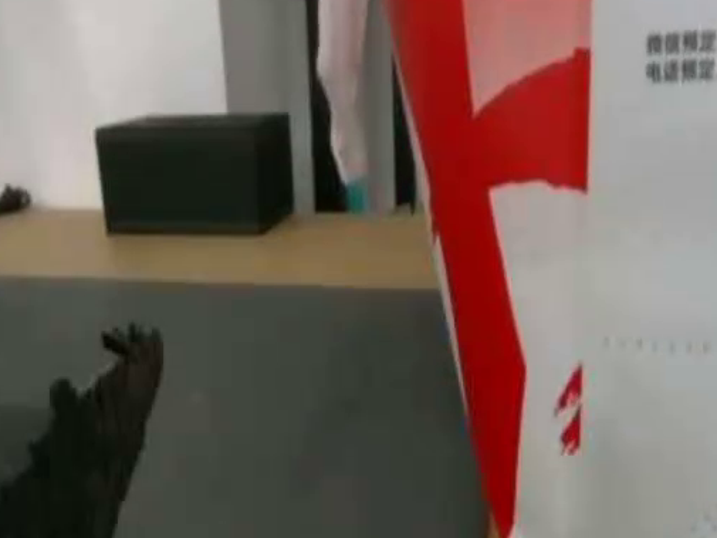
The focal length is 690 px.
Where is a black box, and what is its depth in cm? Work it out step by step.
Pixel: (179, 173)
Opposite edges: (101, 176), (292, 173)
Apparent size = sqrt((292 - 101)**2 + (176 - 173)**2) = 191 px
Real size ~ 22.3 cm
Distance from the camera = focal length * real size / apparent size = 690 * 22.3 / 191 = 80.6 cm
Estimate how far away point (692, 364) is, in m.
0.23
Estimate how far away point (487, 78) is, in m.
0.23
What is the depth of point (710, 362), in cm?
22.8
